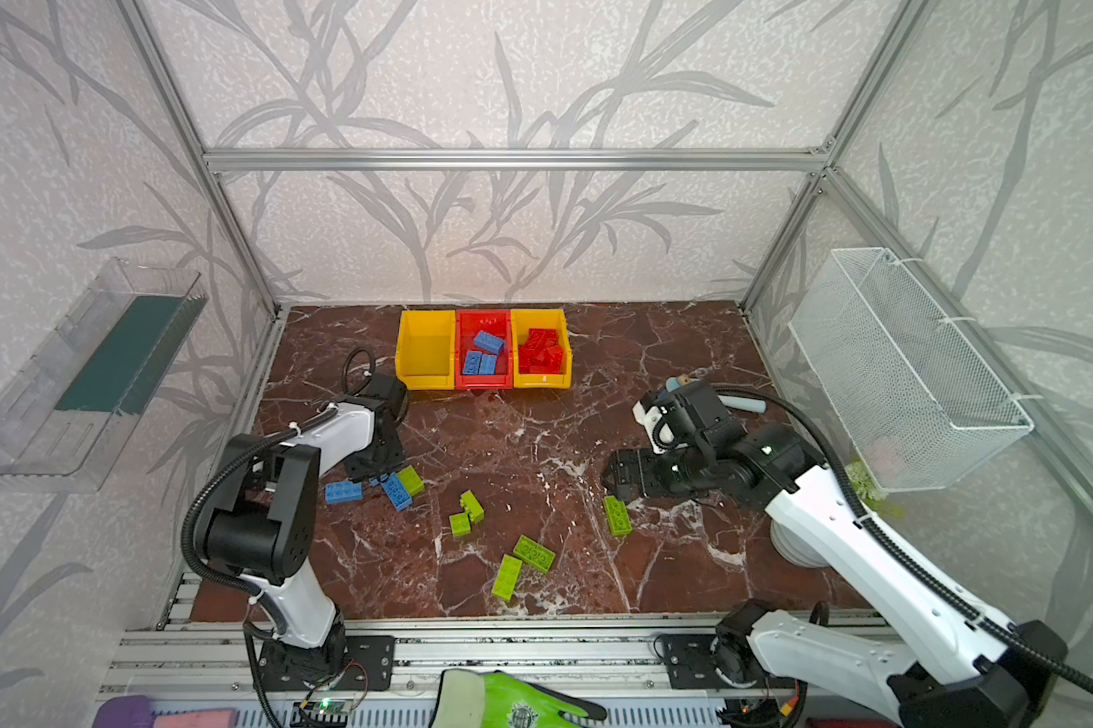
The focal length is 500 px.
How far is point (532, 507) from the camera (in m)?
0.911
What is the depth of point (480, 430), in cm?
101.3
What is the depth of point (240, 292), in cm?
114.3
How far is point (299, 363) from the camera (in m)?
1.124
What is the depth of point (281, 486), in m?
0.488
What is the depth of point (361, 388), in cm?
80.7
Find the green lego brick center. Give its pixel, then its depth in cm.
(469, 503), 88.7 cm
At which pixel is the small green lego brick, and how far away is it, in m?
(460, 524), 0.874 m
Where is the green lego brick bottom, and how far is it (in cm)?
(507, 575), 81.7 cm
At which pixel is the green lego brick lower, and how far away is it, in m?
(527, 549), 0.841 m
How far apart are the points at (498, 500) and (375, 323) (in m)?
0.533
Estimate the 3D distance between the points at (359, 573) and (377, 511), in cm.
10.8
